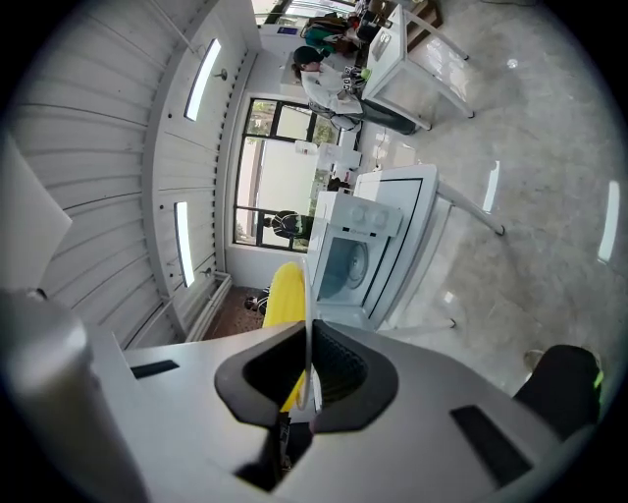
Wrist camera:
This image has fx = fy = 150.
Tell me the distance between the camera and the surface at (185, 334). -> 1.91 m
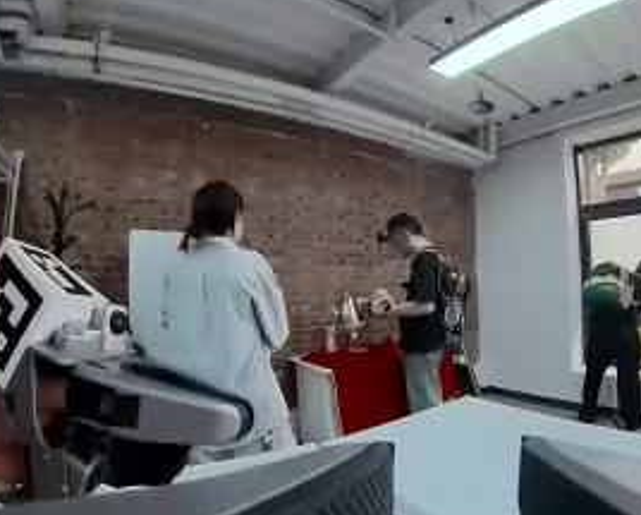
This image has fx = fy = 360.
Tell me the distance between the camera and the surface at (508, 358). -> 3.39 m
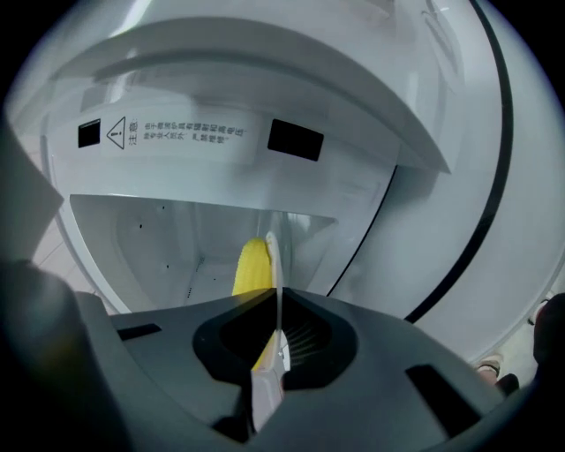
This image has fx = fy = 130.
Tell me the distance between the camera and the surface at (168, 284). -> 0.22 m
